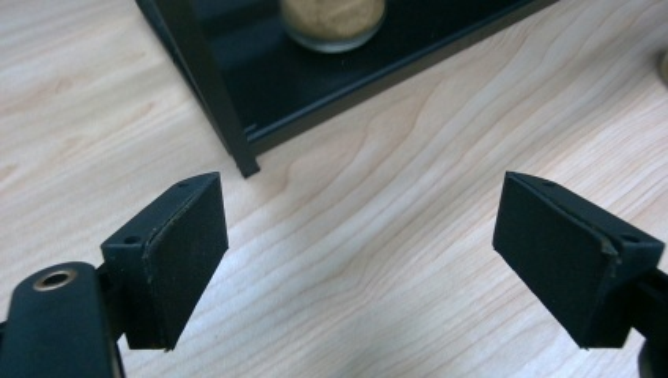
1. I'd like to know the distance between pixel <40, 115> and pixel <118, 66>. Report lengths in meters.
0.067 meters
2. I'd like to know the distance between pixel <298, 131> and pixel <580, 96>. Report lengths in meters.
0.188 meters
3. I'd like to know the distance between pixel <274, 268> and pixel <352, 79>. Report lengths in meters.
0.130 meters
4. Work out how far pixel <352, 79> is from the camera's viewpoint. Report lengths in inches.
8.8 inches
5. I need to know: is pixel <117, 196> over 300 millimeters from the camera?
No
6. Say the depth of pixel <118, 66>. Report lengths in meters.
0.276 meters
